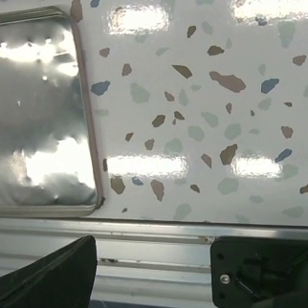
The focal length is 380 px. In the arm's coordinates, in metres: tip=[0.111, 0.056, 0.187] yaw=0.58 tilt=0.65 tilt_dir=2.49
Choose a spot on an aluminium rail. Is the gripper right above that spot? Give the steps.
Aluminium rail: at (134, 243)
Spot straight below the gripper: (257, 165)
Gap right in the picture ≈ -0.118 m
Gap up in the picture ≈ -0.083 m
Picture right, in the arm's axes = (cos(yaw), sin(yaw)) = (cos(0.58), sin(0.58)) = (0.836, 0.548)
Picture up, in the arm's axes = (-sin(yaw), cos(yaw)) = (-0.548, 0.836)
Move = gap right × picture right + gap up × picture up = -0.118 × (0.836, 0.548) + (-0.083) × (-0.548, 0.836) = (-0.053, -0.134) m
Target = tip + move = (0.111, 0.056) + (-0.053, -0.134) = (0.058, -0.078) m
Distance to move = √((-0.053)² + (-0.134)²) = 0.144 m
Lined up (within 0.02 m)? 0.144 ≥ 0.02, so no
